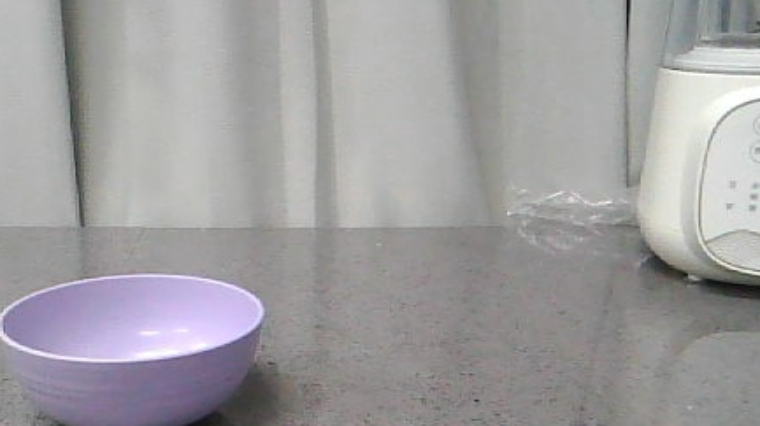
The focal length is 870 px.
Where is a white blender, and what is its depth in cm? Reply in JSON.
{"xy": [753, 167], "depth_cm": 63.2}
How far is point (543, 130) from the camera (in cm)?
89.4
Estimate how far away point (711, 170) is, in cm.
64.5
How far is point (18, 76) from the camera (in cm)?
82.6
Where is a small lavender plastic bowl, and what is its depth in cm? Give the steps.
Position in the image: (118, 367)
Endpoints: (7, 355), (253, 355)
Size in the image = 253 - 7 = 246 px
Physical size: about 11.5 cm
Depth = focal length * physical size / size in the image = 870 * 11.5 / 246 = 40.7 cm
